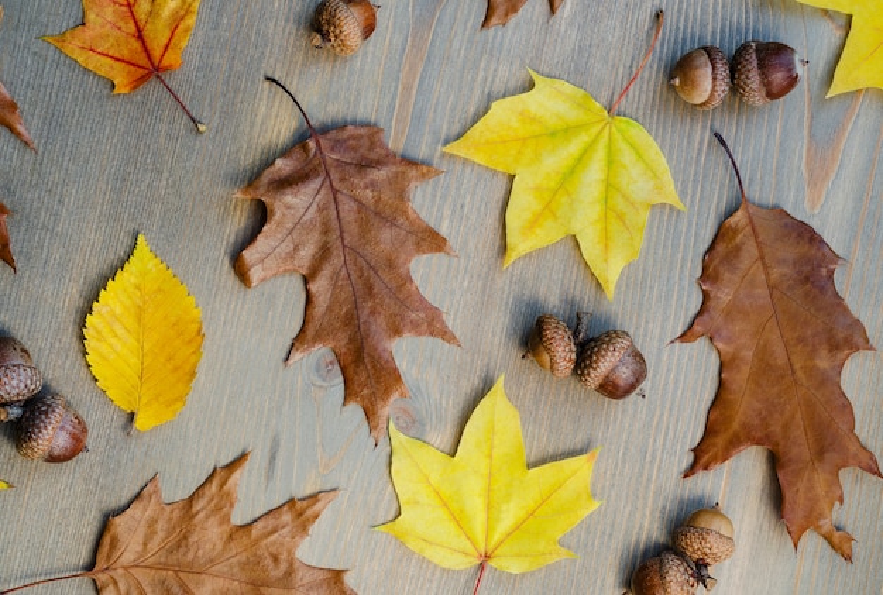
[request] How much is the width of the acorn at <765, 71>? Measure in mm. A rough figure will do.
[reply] Approximately 19 millimeters
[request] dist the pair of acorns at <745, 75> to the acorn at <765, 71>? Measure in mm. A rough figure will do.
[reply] Approximately 6 millimeters
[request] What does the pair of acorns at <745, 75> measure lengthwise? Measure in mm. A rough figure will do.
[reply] Approximately 43 millimeters
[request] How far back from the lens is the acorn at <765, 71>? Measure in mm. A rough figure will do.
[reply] Approximately 405 millimeters
